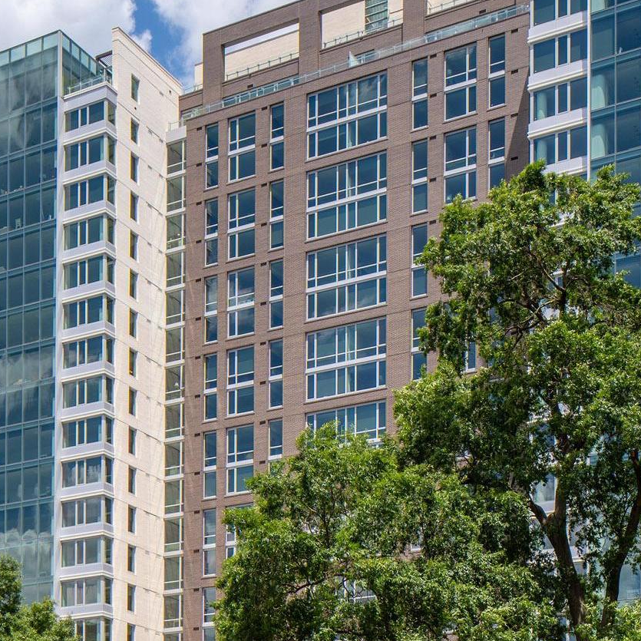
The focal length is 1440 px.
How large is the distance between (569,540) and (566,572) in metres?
4.89

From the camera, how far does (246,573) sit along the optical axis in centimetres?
4206

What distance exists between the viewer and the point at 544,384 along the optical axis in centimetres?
4140

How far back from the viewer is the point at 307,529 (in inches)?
1690

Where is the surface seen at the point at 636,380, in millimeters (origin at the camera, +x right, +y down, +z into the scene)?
(8758, 1655, 39643)

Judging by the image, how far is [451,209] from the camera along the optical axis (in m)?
44.3

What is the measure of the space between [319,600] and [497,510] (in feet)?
18.8

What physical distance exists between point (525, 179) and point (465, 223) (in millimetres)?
2358

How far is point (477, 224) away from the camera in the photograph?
145 feet

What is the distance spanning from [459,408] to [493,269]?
4300 mm

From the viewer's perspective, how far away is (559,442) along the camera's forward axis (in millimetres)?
41879

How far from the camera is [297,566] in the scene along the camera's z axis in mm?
41696

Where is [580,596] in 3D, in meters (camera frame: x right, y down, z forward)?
(7.73, 8.21, 42.20)

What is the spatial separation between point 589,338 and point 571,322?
1775mm

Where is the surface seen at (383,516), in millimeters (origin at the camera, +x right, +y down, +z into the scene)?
(1739, 5416, 39641)

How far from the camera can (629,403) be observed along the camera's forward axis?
39.6 metres

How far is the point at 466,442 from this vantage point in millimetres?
42654

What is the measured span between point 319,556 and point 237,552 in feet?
10.3
